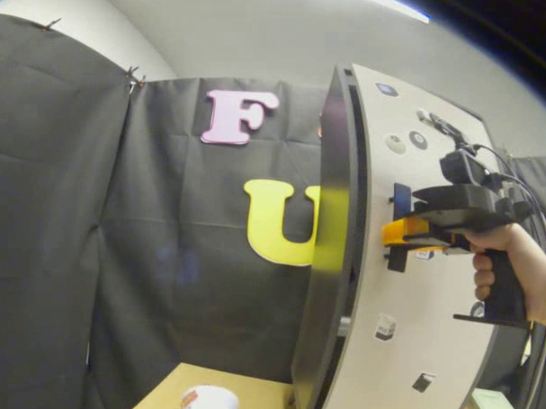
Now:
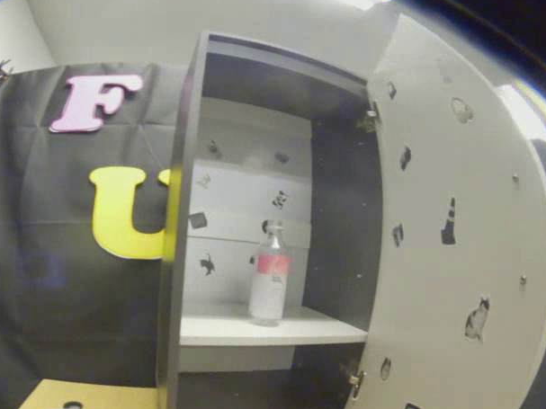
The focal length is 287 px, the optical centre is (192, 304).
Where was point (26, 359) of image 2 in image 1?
[170, 343]
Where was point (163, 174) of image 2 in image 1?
[310, 190]
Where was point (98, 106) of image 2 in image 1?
[243, 121]
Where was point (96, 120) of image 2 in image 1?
[243, 135]
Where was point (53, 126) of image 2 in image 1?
[204, 136]
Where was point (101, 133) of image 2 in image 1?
[249, 147]
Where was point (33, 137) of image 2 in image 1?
[187, 145]
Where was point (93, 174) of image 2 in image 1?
[247, 185]
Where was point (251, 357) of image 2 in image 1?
hidden
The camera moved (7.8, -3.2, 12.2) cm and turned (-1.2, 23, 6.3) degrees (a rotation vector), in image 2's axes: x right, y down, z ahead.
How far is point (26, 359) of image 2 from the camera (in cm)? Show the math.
Same point in image 1: (170, 343)
Lens distortion: too large to triangulate
Depth ≈ 81.8 cm
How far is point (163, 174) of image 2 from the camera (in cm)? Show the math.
Same point in image 1: (310, 190)
Lens distortion: too large to triangulate
Depth ≈ 79.7 cm
